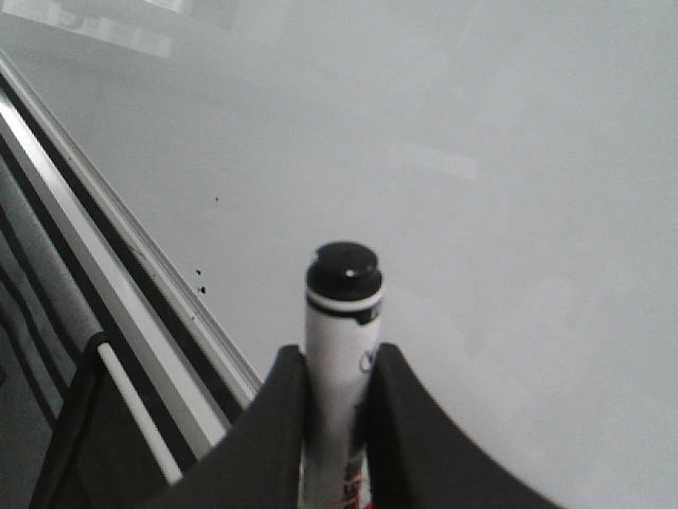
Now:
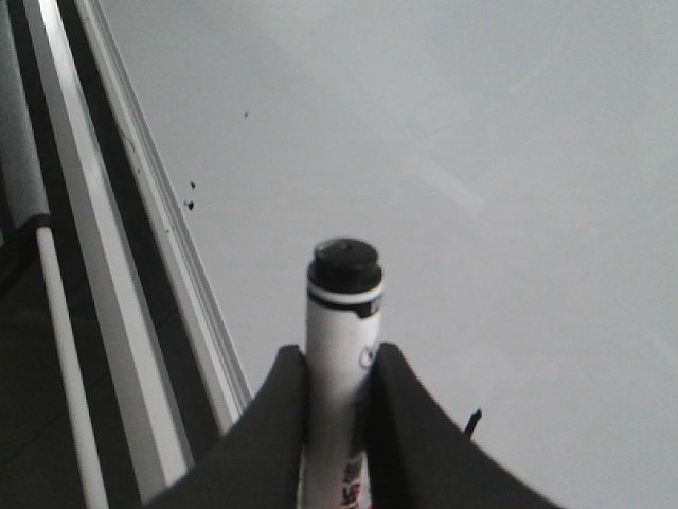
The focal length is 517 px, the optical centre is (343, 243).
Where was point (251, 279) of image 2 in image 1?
[268, 337]
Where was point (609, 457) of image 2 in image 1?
[576, 398]
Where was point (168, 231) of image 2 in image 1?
[194, 317]
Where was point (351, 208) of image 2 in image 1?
hidden
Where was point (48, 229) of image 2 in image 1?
[106, 344]
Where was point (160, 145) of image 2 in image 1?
[163, 247]
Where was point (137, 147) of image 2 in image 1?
[146, 255]
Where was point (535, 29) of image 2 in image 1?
[406, 53]
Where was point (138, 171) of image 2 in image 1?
[153, 275]
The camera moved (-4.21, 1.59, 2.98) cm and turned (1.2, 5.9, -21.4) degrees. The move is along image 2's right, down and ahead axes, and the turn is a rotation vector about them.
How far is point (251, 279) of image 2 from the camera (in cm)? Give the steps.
In image 1: (268, 337)
Lens distortion: small
With the camera's turn undone = (268, 337) rotated by (-1.2, -5.9, 21.4) degrees = (181, 306)
Parallax in x = 181 - 251 = -70 px
Pixels from centre = 181 - 343 = -162 px
Depth = (focal length * move right - pixels from centre * move ahead) / parallax = (517 * (-4.21) - (-162) * 2.98) / (-70) = (-2176.57 - (-482.76)) / (-70) = -1693.81 / (-70) = 24.2 cm
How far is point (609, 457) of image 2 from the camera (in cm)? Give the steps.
In image 1: (576, 398)
Lens distortion: small
With the camera's turn undone = (576, 398) rotated by (-1.2, -5.9, 21.4) degrees = (446, 467)
Parallax in x = 446 - 609 = -163 px
Pixels from centre = 446 - 343 = 103 px
Depth = (focal length * move right - pixels from centre * move ahead) / parallax = (517 * (-4.21) - 103 * 2.98) / (-163) = (-2176.57 - 306.94) / (-163) = -2483.51 / (-163) = 15.2 cm
